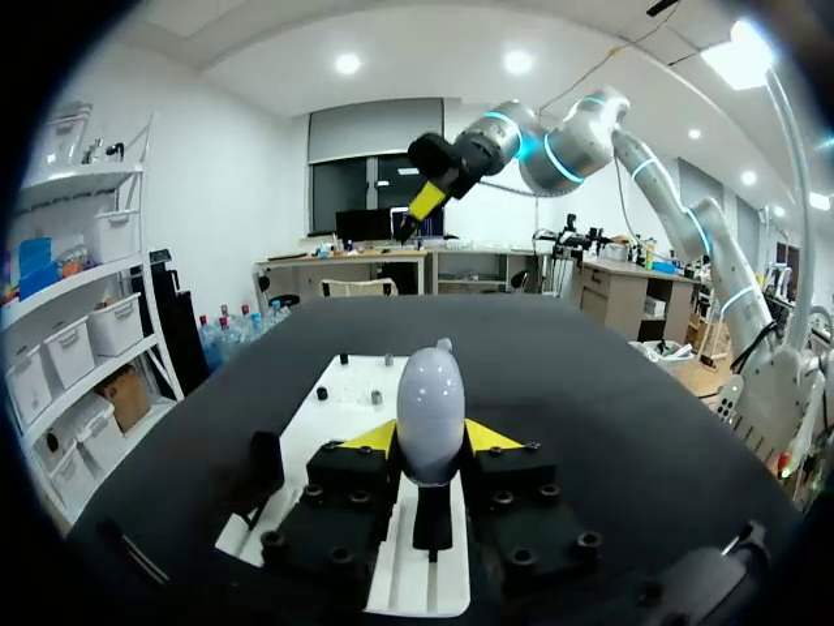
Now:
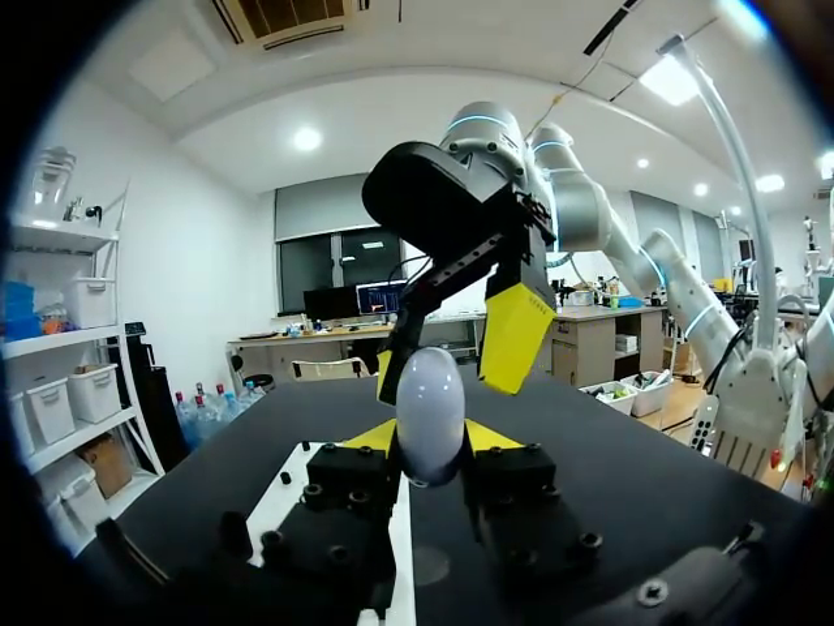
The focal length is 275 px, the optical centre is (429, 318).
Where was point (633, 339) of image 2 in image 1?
[662, 305]
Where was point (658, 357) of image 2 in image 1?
[682, 330]
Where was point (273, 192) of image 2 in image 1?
[307, 115]
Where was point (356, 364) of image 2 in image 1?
[387, 286]
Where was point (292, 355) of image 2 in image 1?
[321, 275]
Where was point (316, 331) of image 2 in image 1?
[346, 252]
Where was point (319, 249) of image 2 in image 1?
[354, 172]
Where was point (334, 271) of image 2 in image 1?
[368, 194]
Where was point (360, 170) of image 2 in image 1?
[401, 95]
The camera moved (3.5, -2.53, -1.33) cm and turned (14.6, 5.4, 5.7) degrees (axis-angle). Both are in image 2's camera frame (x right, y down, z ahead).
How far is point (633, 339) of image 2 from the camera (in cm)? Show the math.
Same point in image 1: (662, 305)
Lens distortion: too large to triangulate
Depth by eye: about 171.5 cm
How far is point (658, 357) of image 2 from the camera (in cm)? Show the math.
Same point in image 1: (682, 330)
Lens distortion: too large to triangulate
Depth by eye: about 169.7 cm
